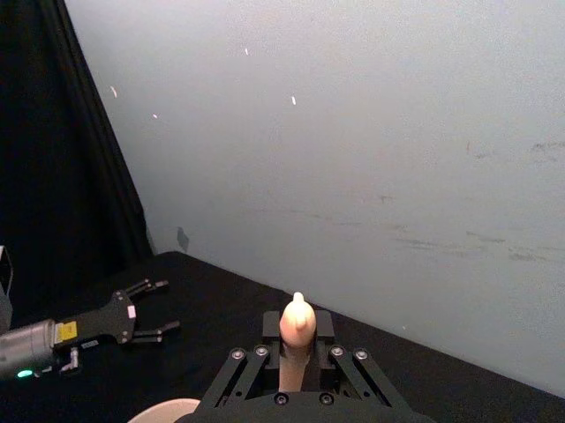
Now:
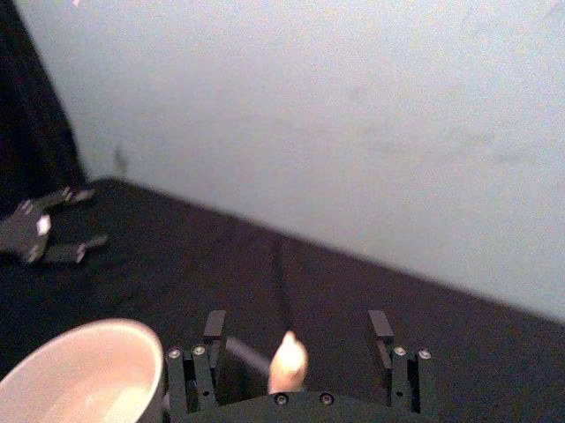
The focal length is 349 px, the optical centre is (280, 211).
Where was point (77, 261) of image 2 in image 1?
[157, 342]
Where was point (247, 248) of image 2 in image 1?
hidden
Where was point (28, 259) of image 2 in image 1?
[121, 341]
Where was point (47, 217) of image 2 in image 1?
[133, 303]
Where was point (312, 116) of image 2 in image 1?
[345, 214]
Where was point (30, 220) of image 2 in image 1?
[122, 308]
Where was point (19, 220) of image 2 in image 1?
[114, 306]
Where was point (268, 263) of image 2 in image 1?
hidden
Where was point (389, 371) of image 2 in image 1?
on the gripper
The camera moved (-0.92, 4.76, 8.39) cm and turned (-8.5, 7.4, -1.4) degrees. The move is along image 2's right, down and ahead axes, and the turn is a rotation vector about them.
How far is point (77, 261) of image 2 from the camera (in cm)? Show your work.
Same point in image 1: (157, 342)
Lens distortion: small
Corrected for the turn = (157, 342) rotated by (8.5, -7.4, 1.4) degrees = (108, 288)
Shift in x = 108 − 77 = 31 px
Pixels from centre = 108 − 280 = -172 px
Depth = (focal length × move right − pixels from centre × move ahead) ÷ shift = (349 × (-0.92) − (-172) × 8.39) ÷ 31 = (-321.08 − (-1443.08)) ÷ 31 = 1122 ÷ 31 = 36.2 cm
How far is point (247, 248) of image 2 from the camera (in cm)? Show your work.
Same point in image 1: hidden, so can't triangulate
Estimated depth ≈ 52.0 cm
